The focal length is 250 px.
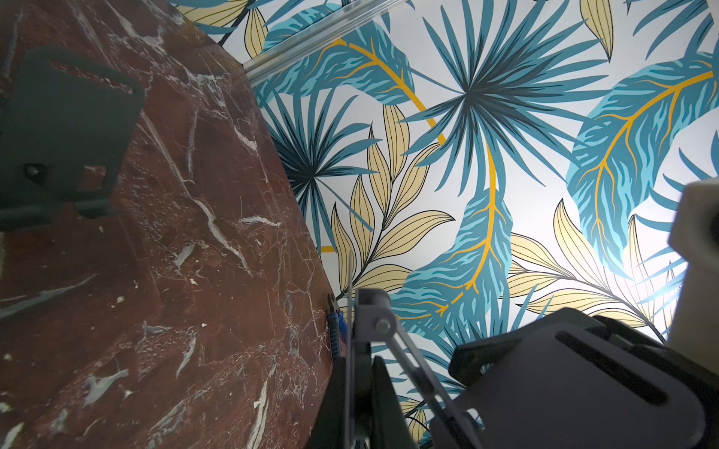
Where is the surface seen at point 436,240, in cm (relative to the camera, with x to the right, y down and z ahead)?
(19.2, 3.9, 61.8)

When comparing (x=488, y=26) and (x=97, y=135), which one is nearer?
(x=97, y=135)

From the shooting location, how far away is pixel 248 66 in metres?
0.581

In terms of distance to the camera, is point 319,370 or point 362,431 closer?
point 362,431

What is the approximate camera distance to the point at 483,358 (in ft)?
0.395

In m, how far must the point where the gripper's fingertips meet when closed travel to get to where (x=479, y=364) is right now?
0.065

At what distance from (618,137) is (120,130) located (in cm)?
82.0

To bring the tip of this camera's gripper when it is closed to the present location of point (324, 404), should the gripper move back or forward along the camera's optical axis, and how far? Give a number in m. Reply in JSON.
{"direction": "back", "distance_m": 0.024}

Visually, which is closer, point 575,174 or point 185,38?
point 185,38

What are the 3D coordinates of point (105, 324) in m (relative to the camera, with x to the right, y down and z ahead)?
(-0.171, 0.064, 0.170)

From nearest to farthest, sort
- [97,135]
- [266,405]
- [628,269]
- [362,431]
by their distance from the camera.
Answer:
[362,431]
[97,135]
[266,405]
[628,269]

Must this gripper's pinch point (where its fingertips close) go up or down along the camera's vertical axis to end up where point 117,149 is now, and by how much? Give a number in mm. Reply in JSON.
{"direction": "up", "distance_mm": 94}

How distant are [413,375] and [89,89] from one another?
197mm

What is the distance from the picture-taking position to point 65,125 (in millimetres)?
127

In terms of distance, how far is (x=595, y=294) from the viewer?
592 mm

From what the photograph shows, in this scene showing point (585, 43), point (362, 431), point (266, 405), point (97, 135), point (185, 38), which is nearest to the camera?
point (362, 431)

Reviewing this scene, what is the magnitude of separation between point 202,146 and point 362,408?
0.363m

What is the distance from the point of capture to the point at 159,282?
8.47 inches

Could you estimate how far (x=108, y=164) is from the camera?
159 millimetres

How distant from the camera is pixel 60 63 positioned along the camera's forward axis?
0.376 feet

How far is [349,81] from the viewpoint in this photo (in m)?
0.605

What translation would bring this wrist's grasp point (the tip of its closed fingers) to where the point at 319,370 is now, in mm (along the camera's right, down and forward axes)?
(-66, 180, 327)

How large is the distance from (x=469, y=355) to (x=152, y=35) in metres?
0.462

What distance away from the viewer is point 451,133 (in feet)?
1.930

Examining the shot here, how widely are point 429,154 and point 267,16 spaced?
0.431 m

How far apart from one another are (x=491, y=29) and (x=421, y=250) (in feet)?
1.617

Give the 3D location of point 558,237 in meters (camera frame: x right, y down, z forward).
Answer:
(0.464, 0.031, 0.585)
